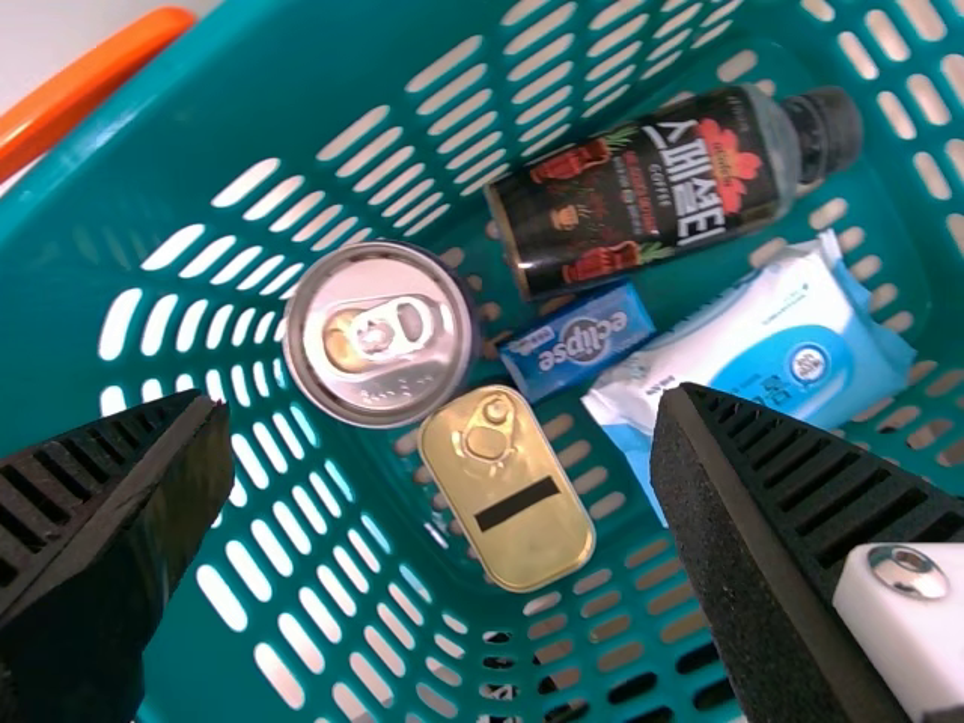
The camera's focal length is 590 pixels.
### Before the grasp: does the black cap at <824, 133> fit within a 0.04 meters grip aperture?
yep

